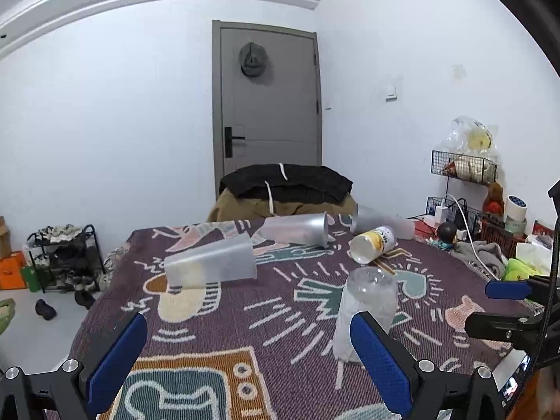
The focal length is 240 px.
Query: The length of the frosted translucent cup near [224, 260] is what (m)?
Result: 0.151 metres.
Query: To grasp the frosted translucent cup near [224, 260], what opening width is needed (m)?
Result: It measures about 0.066 metres.
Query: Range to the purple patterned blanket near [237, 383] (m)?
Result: 0.228 metres from the camera.
